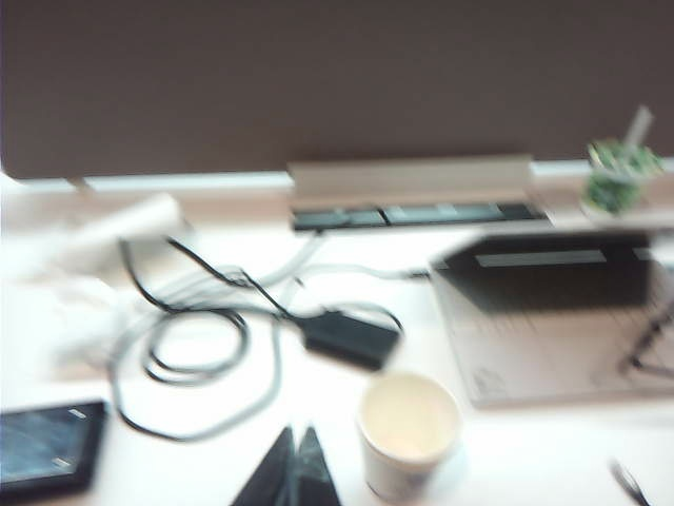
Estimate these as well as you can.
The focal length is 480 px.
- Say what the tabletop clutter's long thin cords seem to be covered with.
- They seem to be covered in flexible plastic or rubber.
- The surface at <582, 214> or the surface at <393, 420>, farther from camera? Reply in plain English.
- The surface at <582, 214> lies farther out.
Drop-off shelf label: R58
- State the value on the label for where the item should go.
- R58
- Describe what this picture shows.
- A blurry view of a white desk holding a pale cup, a laptop, tangled cables with a black adapter, a dark device with a screen and a small green plant, with the gripper's dark tips at the bottom edge.
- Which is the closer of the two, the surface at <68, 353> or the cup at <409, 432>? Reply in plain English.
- The cup at <409, 432> sits closer.
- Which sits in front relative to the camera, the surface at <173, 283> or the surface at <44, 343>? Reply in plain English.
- The surface at <44, 343> is closest.
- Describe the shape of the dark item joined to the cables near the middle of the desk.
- It is a rectangular block.
